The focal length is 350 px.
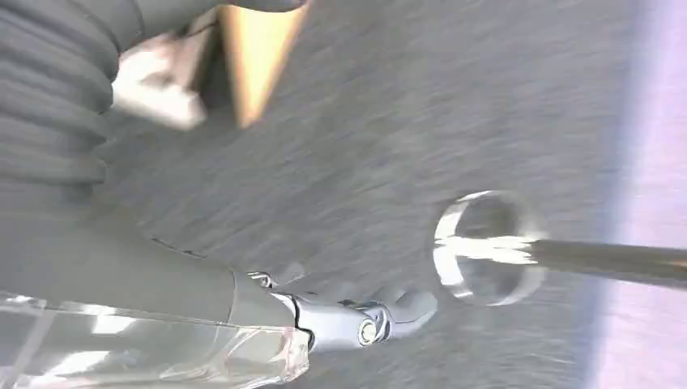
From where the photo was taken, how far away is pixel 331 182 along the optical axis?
379 mm
